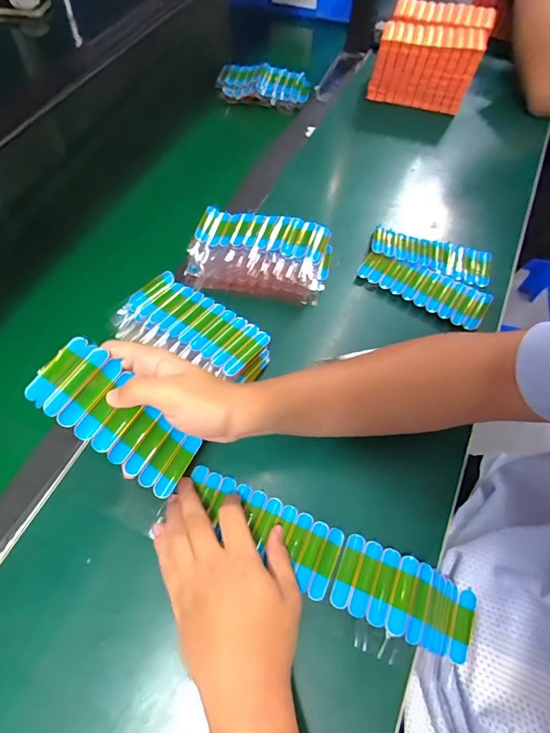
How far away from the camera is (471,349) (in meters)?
0.347

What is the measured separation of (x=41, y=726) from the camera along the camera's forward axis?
0.836 feet

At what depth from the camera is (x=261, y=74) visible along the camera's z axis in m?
0.700

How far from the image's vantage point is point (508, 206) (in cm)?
61.9

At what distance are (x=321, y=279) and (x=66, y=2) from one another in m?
1.187

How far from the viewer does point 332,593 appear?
31.9cm

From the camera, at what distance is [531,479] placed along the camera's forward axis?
0.405 meters

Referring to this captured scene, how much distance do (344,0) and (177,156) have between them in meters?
0.530

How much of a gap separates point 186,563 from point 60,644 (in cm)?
12.6

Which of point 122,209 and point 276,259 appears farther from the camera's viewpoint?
point 122,209

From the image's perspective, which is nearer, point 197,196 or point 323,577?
point 323,577

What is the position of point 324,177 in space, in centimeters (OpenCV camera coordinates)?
(8.6, -34.2, 73.8)

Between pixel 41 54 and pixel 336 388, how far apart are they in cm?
138.4

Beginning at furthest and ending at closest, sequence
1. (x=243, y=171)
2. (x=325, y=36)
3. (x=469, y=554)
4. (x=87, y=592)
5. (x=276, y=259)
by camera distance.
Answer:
(x=325, y=36) > (x=243, y=171) > (x=276, y=259) > (x=469, y=554) > (x=87, y=592)

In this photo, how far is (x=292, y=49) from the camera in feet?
3.213

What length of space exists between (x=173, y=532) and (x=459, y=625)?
27.5 cm

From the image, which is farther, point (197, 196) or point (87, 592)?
point (197, 196)

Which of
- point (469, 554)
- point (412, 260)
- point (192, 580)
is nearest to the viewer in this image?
point (192, 580)

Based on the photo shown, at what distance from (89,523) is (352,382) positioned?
26.9cm

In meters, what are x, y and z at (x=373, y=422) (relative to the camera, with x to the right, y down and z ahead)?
(0.086, 0.052, 0.347)

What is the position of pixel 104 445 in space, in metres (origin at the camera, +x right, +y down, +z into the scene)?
(-0.130, 0.061, 0.276)

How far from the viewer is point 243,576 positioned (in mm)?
280

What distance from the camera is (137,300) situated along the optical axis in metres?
0.411
